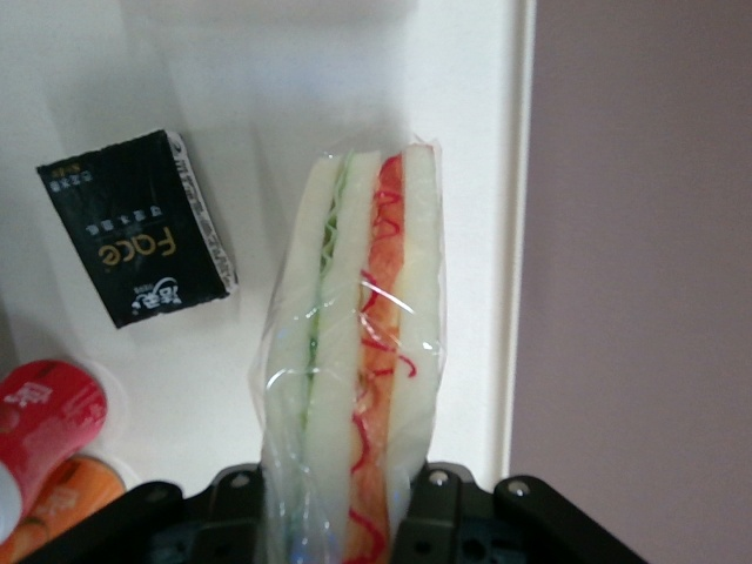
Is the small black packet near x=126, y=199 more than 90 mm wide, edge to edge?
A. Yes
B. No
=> B
